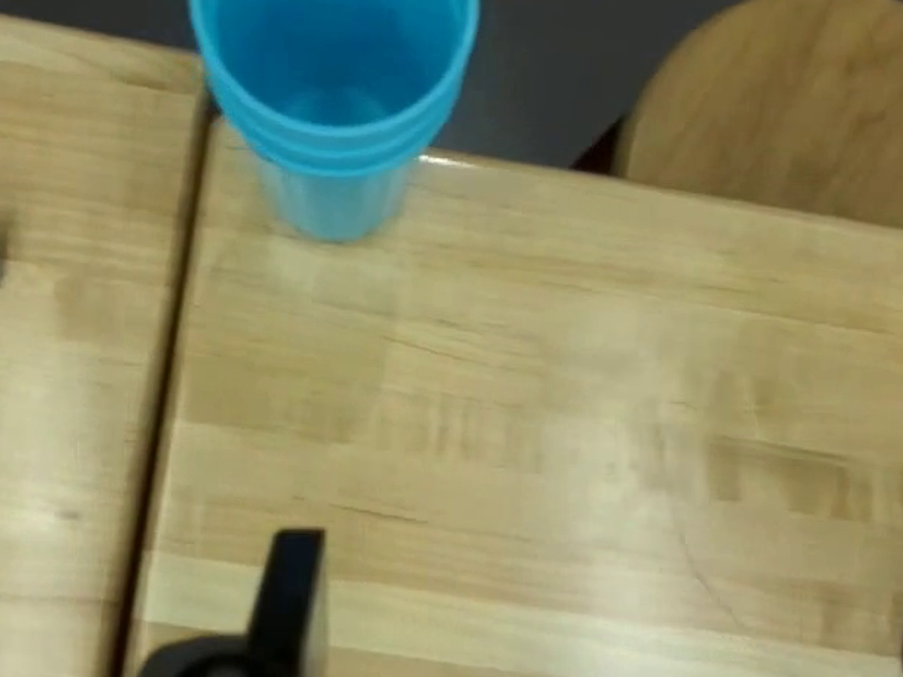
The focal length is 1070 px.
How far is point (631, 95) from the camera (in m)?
1.51
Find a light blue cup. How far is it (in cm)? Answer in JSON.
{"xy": [333, 13], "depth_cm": 35.1}
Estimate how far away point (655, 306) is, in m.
0.44
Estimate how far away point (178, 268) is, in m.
0.43
